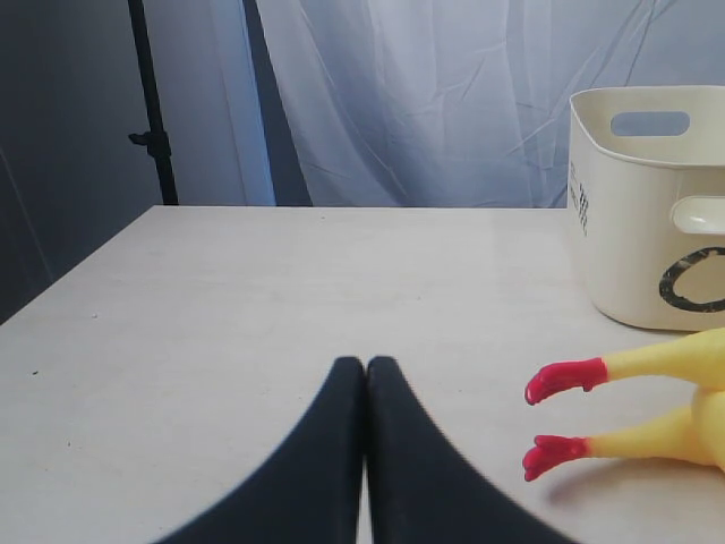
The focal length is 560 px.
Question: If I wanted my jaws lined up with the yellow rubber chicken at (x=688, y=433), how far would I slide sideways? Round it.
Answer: 18 centimetres to the right.

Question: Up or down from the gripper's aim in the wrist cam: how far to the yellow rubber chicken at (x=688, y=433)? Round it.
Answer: 14 centimetres down.

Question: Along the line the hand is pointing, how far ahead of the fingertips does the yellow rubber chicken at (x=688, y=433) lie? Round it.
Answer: 16 centimetres.

